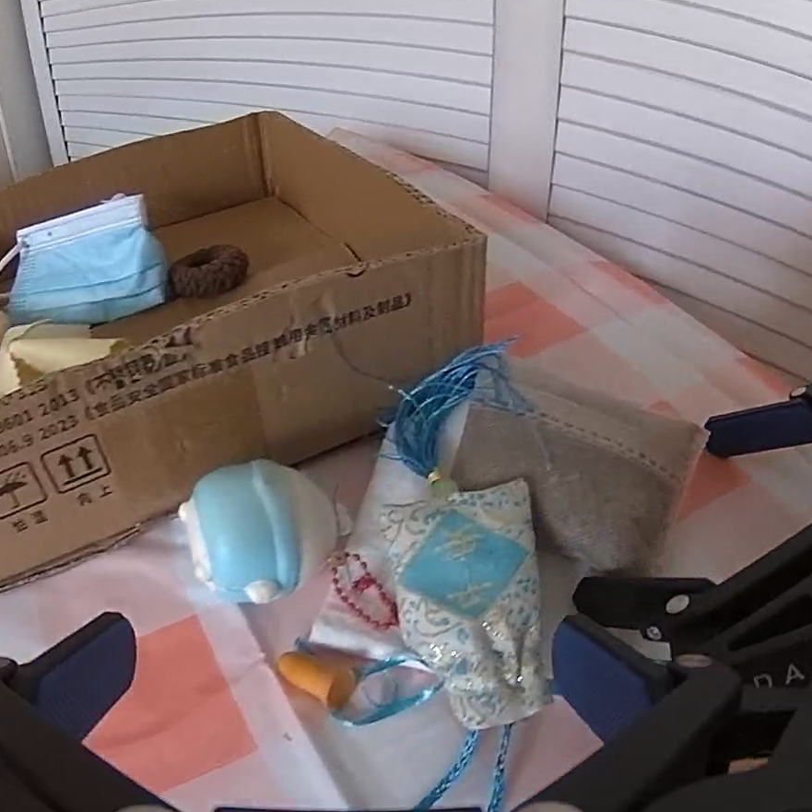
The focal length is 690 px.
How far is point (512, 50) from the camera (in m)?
0.400
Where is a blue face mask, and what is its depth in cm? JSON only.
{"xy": [88, 274], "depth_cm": 32.2}
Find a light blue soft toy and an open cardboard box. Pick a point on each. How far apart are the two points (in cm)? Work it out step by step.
Light blue soft toy: pixel (259, 541), depth ≈ 20.5 cm
Open cardboard box: pixel (208, 430), depth ≈ 23.6 cm
Difference in the image plane ≈ 4.1 cm
Depth difference = 23.6 − 20.5 = 3.1 cm
Straight-line distance = √(difference in the image plane² + depth difference²) = √(4.1² + 3.1²) = 5.1 cm
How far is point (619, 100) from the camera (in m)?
0.378
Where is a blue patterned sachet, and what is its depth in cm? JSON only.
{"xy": [471, 587], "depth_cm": 19.6}
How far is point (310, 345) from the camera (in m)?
0.234
